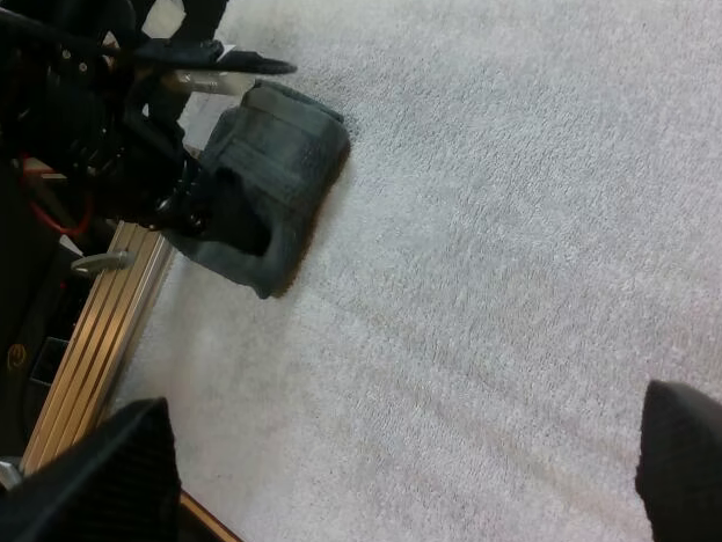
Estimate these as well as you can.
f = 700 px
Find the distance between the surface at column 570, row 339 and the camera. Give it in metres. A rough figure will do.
It's 0.40 metres away.

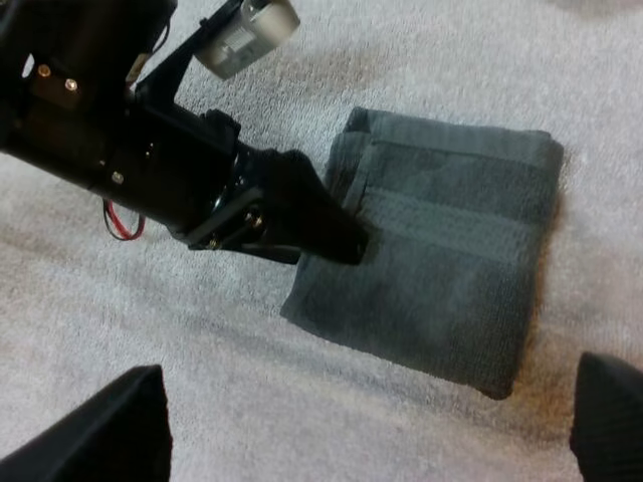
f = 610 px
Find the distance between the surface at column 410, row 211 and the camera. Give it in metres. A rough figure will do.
It's 0.39 metres away.

